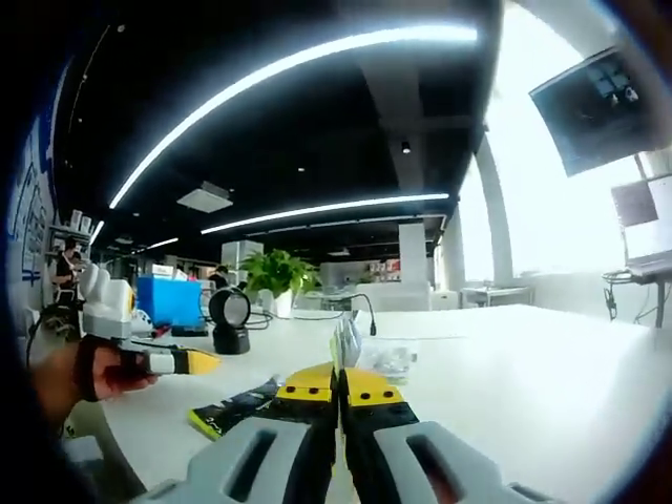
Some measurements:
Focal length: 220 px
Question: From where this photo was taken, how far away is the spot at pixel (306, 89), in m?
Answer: 1.785 m

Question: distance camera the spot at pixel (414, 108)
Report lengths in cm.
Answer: 205.8 cm

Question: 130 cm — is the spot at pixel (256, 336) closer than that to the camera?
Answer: yes

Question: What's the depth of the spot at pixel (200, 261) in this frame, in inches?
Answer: 194.3 in

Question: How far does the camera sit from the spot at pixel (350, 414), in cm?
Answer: 6.5 cm

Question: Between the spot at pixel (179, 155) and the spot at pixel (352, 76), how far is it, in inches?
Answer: 107.9 in

